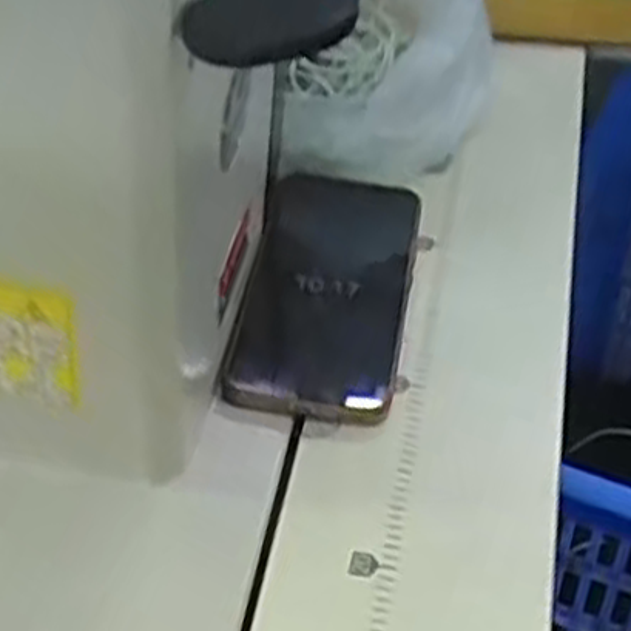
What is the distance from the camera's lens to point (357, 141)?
0.570 meters

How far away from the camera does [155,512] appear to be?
0.445m

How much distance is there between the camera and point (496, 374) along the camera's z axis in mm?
575

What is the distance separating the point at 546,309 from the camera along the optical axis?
22.02 inches

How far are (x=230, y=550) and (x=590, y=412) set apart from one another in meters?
0.667

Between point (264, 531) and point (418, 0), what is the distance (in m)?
0.332

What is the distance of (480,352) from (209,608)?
0.222 metres

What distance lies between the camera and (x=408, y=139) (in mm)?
576

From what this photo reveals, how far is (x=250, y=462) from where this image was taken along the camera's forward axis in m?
0.467

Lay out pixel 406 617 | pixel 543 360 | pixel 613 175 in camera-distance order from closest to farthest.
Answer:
1. pixel 406 617
2. pixel 543 360
3. pixel 613 175

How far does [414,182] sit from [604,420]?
1.731ft

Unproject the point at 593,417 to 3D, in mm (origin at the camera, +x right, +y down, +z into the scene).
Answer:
(262, 96, 1038)

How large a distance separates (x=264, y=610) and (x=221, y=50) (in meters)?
0.218

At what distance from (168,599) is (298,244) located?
242 millimetres

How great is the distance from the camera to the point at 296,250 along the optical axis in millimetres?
610

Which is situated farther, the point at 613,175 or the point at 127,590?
the point at 613,175

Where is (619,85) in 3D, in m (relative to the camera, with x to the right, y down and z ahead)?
(0.241, -0.180, 0.896)

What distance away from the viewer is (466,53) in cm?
56.9

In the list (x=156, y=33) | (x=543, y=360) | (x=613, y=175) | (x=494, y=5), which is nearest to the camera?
(x=156, y=33)

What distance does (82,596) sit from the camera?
0.418 meters

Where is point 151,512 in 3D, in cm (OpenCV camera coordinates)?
(-6.6, 8.0, 44.4)

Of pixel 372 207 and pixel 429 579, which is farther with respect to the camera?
pixel 372 207

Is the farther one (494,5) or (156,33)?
(494,5)
